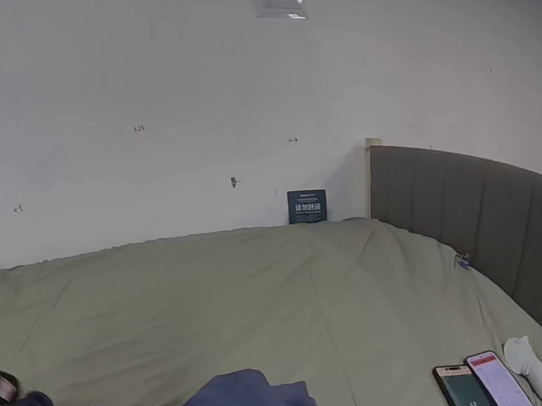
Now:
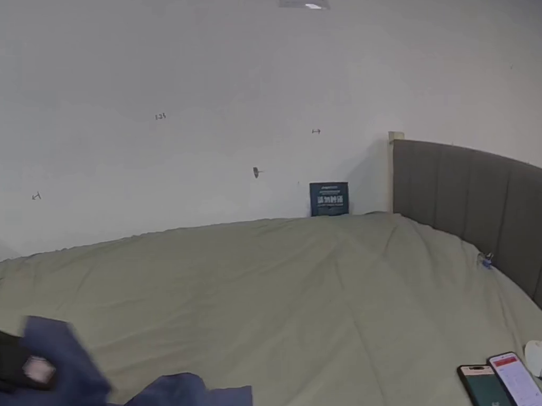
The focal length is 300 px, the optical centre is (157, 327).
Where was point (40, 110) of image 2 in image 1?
[21, 123]
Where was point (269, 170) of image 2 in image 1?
[246, 179]
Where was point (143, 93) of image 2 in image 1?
[122, 105]
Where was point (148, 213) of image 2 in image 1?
[127, 224]
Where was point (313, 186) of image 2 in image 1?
[291, 194]
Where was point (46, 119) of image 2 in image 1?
[28, 132]
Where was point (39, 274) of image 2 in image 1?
[20, 287]
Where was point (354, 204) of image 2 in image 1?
[332, 211]
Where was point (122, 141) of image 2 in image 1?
[102, 154]
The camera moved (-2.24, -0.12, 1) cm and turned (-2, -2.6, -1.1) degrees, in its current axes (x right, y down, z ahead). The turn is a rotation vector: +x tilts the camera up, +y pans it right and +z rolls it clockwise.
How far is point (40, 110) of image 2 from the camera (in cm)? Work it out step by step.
In image 1: (21, 123)
Lens distortion: too large to triangulate
Depth ≈ 102.3 cm
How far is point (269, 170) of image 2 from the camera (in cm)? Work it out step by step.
In image 1: (246, 179)
Lens distortion: too large to triangulate
Depth ≈ 104.7 cm
